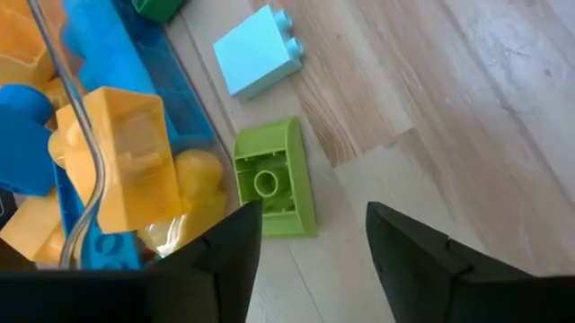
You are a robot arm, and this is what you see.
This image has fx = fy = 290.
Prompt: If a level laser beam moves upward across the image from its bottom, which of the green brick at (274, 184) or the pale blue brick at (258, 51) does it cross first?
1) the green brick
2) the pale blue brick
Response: 1

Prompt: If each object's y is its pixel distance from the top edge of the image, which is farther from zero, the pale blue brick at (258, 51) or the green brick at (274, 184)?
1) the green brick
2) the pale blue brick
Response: 1

